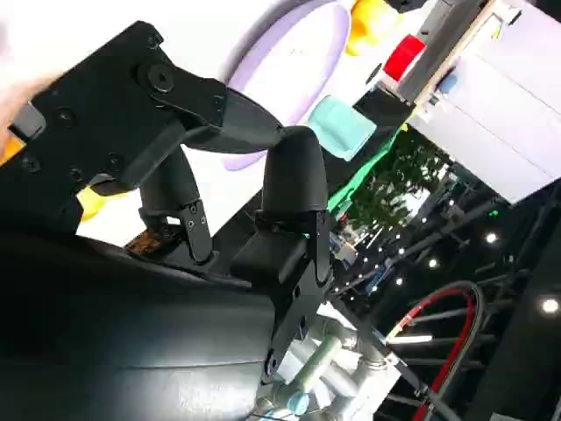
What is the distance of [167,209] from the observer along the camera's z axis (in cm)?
12.6

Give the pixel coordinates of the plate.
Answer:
[288,61]

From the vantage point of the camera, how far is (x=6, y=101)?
15.9 centimetres

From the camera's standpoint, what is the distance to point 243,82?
10.87 inches

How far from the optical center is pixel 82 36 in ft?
0.535

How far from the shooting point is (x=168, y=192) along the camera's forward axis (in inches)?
4.94

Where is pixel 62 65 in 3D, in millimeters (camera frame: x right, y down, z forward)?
(-107, -73, 166)

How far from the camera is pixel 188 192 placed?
0.128 meters

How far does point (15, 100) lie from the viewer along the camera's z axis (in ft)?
0.533

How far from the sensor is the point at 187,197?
0.128m

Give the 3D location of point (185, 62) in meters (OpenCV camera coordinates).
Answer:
(-0.065, -0.103, 0.233)
